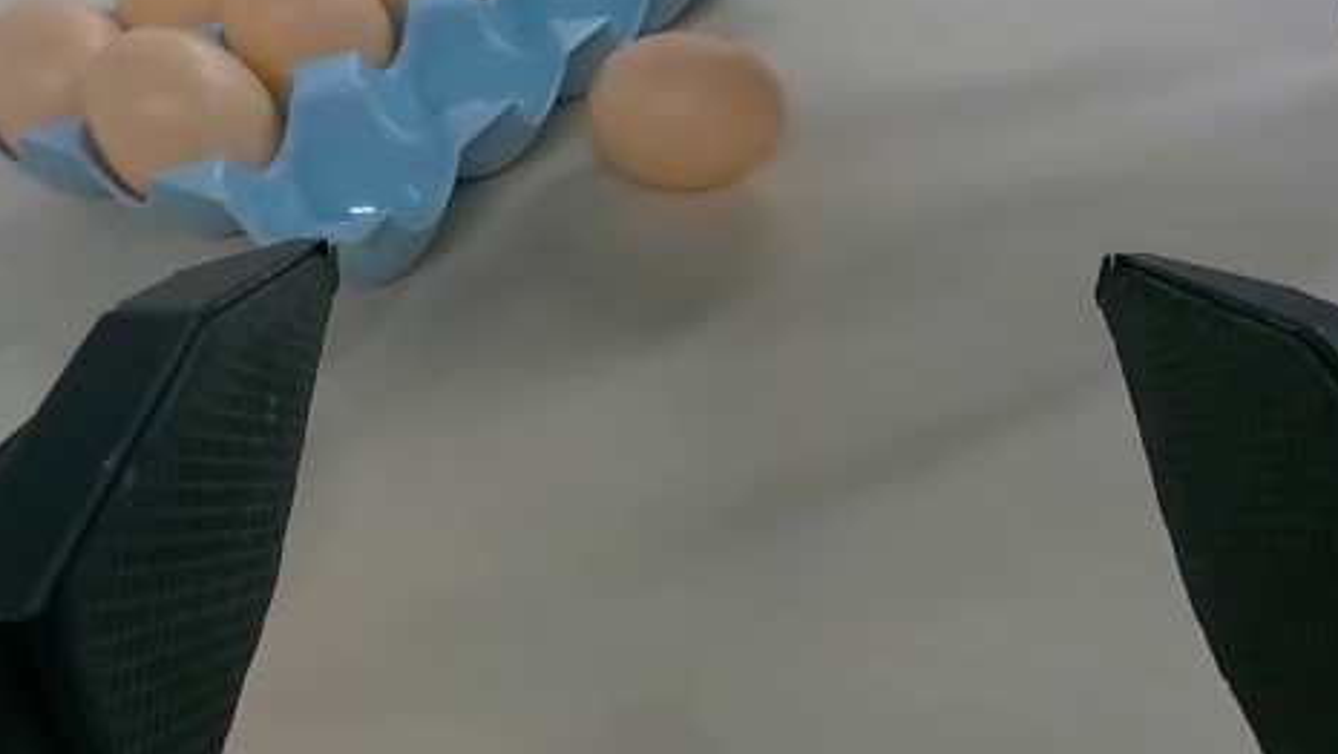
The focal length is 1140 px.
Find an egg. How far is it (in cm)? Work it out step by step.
Pixel: (168, 105)
Edges: (91, 123), (259, 85)
Size in the image = sqrt((259 - 91)**2 + (123 - 85)**2) = 172 px
Actual size ~ 3.9 cm
Depth = focal length * actual size / size in the image = 1140 * 3.9 / 172 = 25.8 cm
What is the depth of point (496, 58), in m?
0.30
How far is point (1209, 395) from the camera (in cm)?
8.5
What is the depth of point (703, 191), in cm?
28.6
